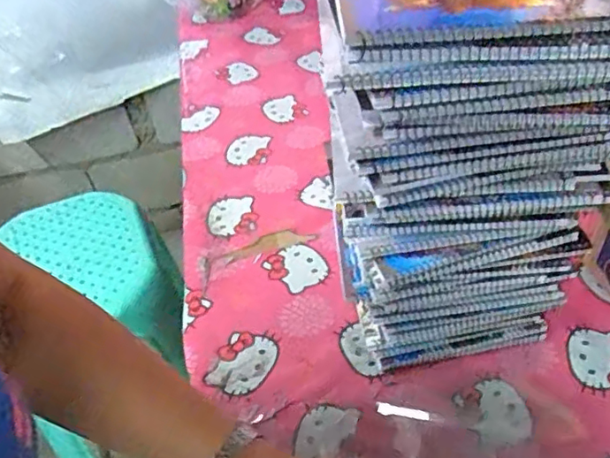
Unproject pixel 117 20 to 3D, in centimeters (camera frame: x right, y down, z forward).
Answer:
(-42.8, -47.9, 139.4)

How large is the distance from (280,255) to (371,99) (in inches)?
17.09

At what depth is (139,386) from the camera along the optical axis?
0.419 meters

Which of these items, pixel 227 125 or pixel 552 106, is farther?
pixel 227 125

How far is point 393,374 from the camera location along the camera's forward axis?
64.0cm

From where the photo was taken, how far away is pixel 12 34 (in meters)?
1.409

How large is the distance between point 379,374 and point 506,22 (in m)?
0.411

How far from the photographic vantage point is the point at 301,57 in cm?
115.0

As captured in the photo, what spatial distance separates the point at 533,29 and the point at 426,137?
0.101 metres

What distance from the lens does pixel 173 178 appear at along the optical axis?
161.3 cm

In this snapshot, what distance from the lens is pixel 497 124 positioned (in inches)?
15.75

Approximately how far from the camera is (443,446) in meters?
0.569

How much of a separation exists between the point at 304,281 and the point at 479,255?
0.963 feet

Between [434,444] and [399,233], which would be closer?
[399,233]

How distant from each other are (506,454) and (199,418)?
0.324 meters

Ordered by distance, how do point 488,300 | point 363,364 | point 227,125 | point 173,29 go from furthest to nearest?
point 173,29 → point 227,125 → point 363,364 → point 488,300

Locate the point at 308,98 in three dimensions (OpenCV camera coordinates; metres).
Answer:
(0.011, -0.227, 1.021)

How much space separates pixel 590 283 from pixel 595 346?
0.334 feet

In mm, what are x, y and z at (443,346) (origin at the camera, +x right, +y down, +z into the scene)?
(155, 131, 623)

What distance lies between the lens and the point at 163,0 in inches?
52.59

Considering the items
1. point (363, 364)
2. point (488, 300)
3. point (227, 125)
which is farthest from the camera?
point (227, 125)

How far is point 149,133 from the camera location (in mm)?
1595

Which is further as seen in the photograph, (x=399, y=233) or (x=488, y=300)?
(x=488, y=300)
